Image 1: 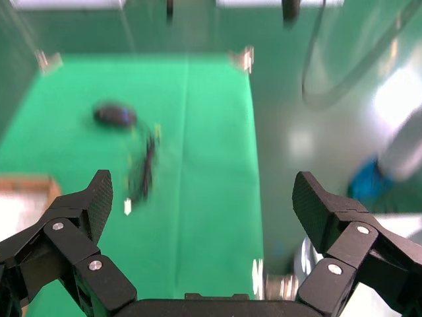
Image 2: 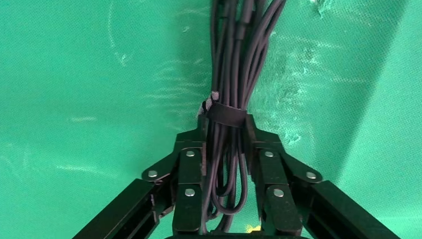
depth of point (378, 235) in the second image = 7.6 cm
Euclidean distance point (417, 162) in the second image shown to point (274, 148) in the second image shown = 13.5 cm
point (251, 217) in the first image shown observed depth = 53.2 cm
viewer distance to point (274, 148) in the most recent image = 12.7 cm
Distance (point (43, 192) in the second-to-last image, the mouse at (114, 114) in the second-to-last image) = 22.3 cm
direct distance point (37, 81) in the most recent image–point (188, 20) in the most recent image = 12.1 cm
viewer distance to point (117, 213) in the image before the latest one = 52.1 cm
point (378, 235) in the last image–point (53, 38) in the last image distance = 21.2 cm
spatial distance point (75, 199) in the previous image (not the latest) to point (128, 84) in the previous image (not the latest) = 65.5 cm
